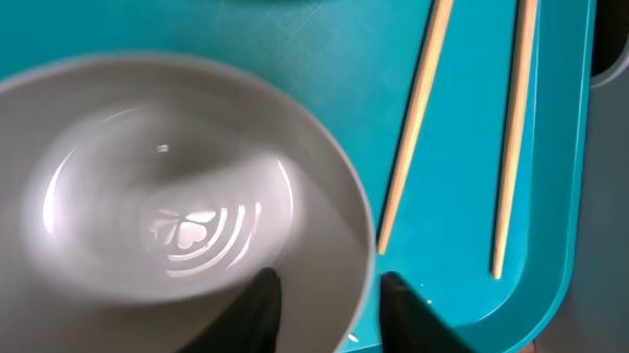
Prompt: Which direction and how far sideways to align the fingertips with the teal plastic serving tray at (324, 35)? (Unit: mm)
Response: left by 2 millimeters

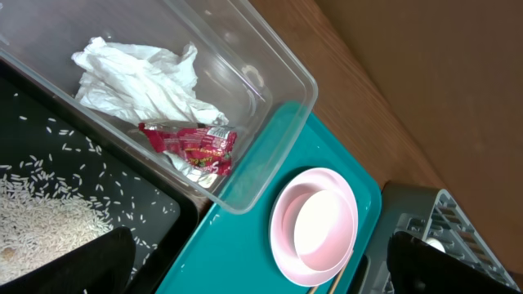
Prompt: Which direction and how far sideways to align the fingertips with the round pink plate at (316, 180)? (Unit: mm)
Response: right by 88 millimeters

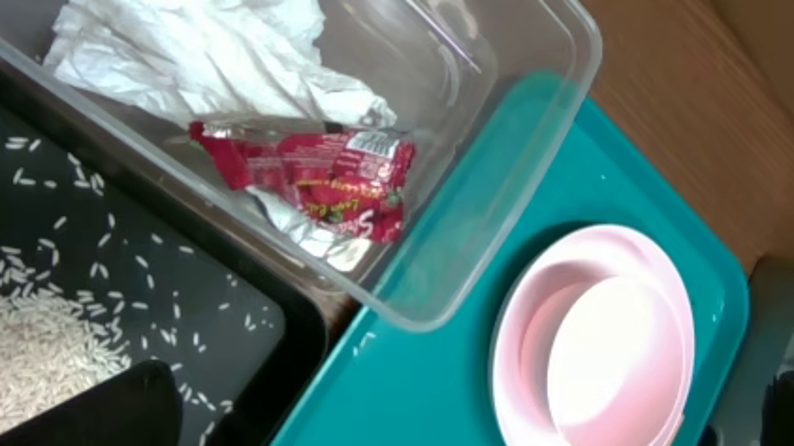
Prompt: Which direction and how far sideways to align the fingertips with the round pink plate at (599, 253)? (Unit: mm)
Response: right by 88 millimeters

